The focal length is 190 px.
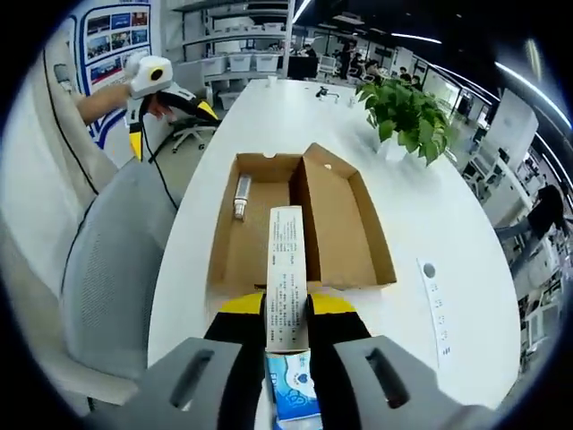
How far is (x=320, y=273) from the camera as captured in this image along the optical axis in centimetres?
24.5

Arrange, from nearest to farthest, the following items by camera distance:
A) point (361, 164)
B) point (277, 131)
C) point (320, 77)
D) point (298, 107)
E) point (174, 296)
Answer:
point (174, 296) → point (361, 164) → point (277, 131) → point (298, 107) → point (320, 77)

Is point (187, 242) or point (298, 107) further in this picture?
point (298, 107)

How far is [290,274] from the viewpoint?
0.125 meters

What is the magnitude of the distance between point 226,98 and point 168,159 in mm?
1087

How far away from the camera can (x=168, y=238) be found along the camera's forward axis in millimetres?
351

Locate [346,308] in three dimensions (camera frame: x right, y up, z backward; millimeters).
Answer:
(31, -51, -86)

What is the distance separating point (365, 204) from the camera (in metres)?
0.404

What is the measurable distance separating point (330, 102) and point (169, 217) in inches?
41.50

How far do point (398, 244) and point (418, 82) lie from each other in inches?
264.18

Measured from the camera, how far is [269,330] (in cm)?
9.6

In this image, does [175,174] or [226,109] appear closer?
[175,174]

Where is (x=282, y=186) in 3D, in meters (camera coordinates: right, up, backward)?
(-0.012, 0.063, -0.471)

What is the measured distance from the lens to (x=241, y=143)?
59.5 cm

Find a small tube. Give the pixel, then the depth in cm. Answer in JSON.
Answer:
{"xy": [241, 197], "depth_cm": 39.9}

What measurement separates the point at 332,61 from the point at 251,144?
17.324ft

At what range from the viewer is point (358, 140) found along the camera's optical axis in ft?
2.253

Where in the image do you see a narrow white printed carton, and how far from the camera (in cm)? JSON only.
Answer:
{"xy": [286, 274], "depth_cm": 12.5}

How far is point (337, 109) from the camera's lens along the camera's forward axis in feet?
2.968
